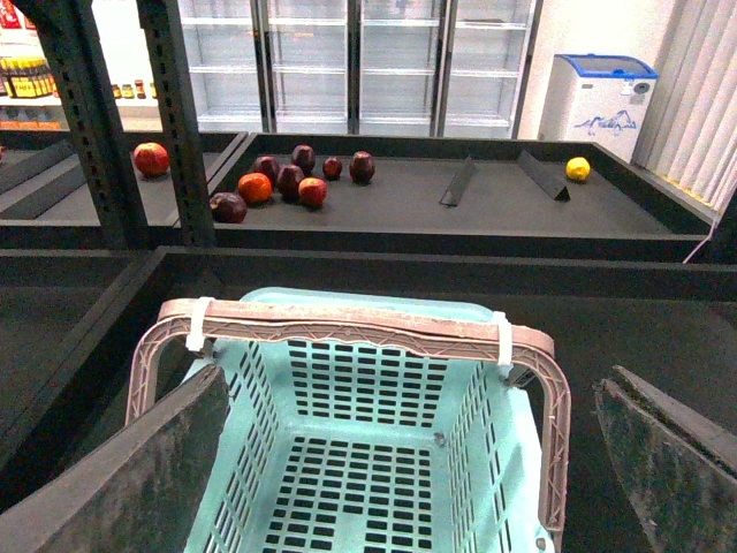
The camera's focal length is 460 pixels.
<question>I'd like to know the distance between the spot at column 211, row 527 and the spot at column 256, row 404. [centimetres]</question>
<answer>~14.8 cm</answer>
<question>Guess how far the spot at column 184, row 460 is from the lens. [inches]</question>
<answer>~3.2 in</answer>
